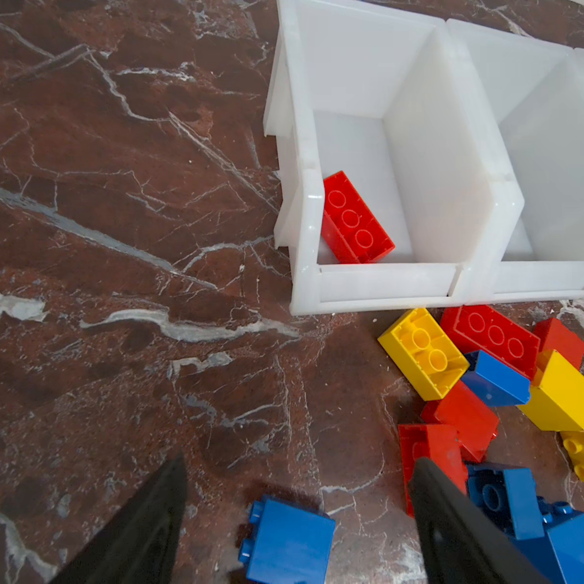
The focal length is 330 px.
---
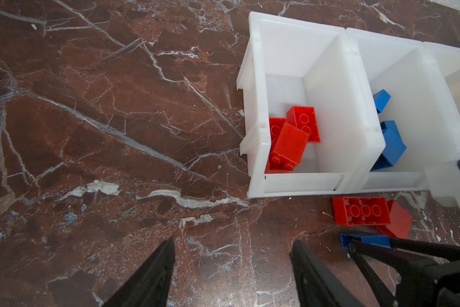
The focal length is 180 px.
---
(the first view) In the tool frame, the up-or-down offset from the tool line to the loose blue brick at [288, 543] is 9.0 cm down.
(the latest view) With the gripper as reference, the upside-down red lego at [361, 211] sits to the right.
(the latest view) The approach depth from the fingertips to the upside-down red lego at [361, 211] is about 9.7 cm.
